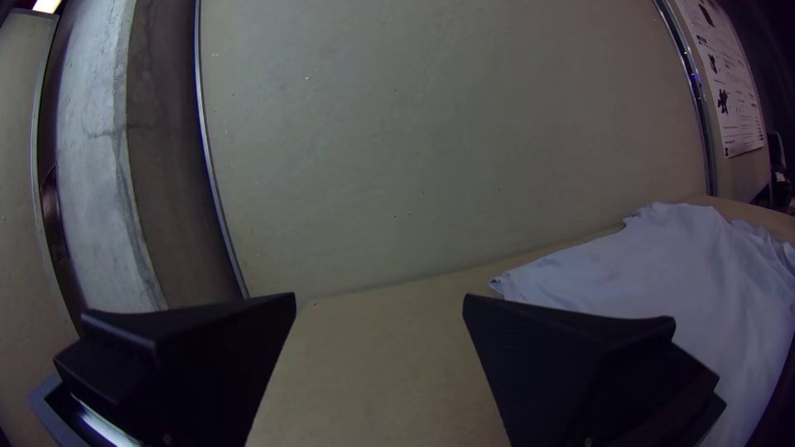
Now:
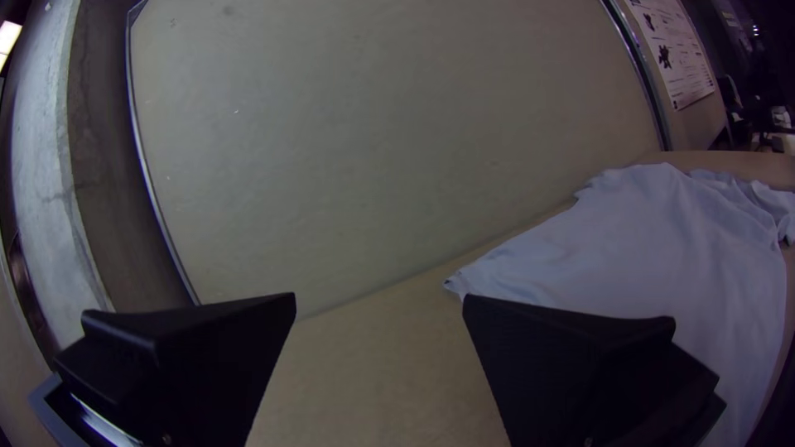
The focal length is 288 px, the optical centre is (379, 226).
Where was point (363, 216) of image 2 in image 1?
[420, 202]
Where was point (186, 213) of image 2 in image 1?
[239, 169]
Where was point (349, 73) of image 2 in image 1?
[426, 59]
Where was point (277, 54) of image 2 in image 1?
[356, 28]
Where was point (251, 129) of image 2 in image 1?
[320, 97]
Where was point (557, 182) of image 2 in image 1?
[608, 204]
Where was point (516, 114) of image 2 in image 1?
[580, 130]
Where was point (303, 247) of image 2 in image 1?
[354, 222]
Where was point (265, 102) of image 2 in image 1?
[338, 73]
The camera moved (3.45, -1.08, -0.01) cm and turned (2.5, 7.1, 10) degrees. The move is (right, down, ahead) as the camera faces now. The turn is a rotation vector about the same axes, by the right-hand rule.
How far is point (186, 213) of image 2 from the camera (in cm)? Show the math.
Match in image 1: (239, 169)
Lens distortion: too large to triangulate
Depth by eye ~ 52.3 cm
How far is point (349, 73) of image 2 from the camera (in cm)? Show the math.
Match in image 1: (426, 59)
Lens distortion: too large to triangulate
Depth by eye ~ 52.1 cm
